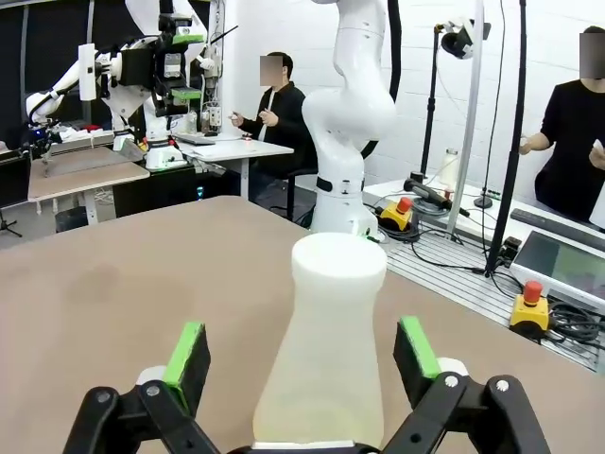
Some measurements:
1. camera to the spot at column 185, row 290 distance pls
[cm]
roughly 43.5 cm
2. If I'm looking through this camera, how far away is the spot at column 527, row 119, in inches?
roughly 79.2 in
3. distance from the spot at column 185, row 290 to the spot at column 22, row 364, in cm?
roughly 23.8 cm
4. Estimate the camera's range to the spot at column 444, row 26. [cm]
roughly 107.5 cm
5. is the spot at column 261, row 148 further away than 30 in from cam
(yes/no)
yes
